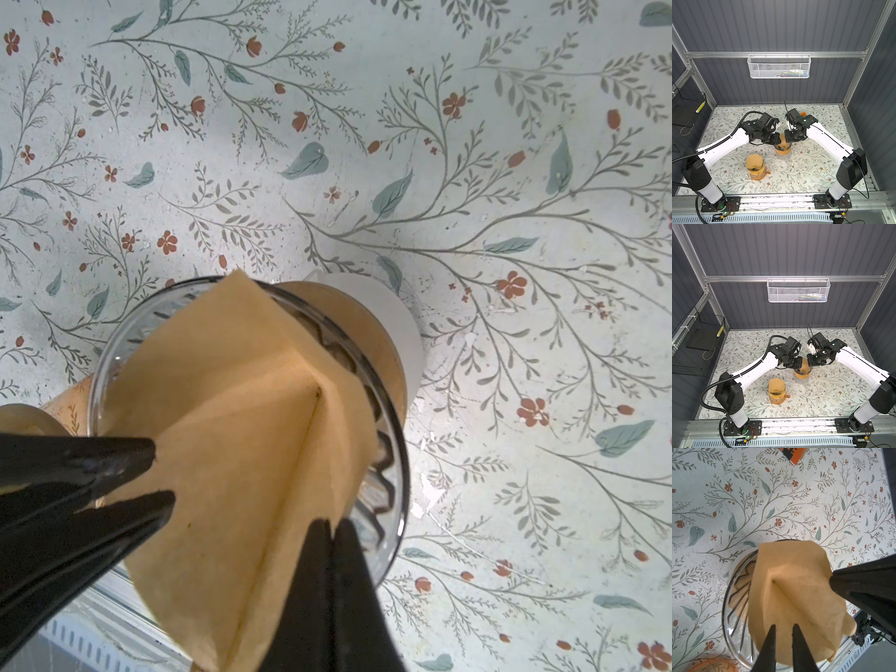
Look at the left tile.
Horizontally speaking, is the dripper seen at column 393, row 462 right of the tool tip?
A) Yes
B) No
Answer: A)
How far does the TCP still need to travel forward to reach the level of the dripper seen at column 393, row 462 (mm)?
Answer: 14 millimeters.
